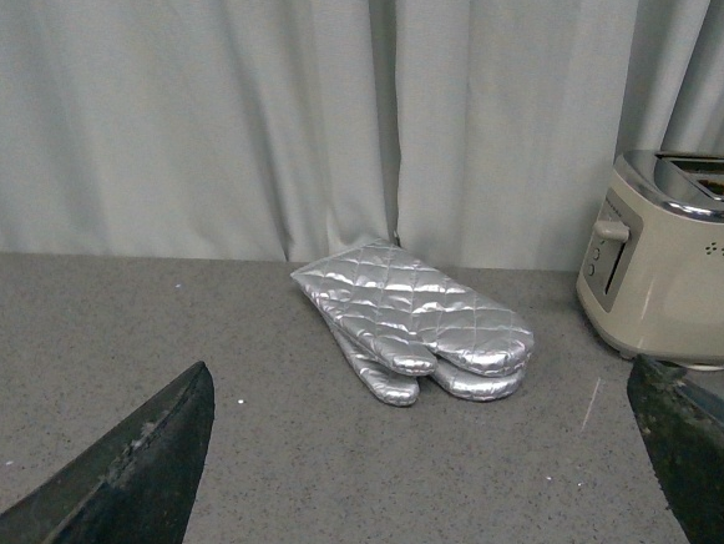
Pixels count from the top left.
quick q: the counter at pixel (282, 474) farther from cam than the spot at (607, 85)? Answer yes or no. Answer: no
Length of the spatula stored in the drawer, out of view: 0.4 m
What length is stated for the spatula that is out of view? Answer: The stated length of the spatula is 0.4 m.
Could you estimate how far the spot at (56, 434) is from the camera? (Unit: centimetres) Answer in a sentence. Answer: The camera is separated from the spot at (56, 434) by 43.3 centimetres.
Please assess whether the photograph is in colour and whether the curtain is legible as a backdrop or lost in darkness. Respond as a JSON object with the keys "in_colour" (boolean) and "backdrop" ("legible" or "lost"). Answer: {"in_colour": true, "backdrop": "legible"}
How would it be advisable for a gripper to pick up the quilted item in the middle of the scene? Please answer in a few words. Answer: Pinch a fold of the fabric.
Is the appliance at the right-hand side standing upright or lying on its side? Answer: The appliance is standing upright.
